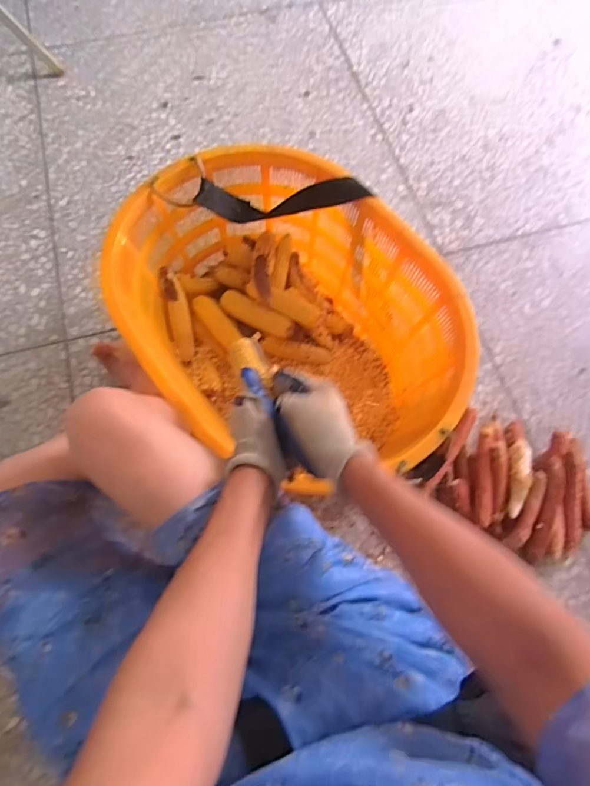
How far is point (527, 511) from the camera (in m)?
0.809
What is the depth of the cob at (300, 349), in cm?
91.4
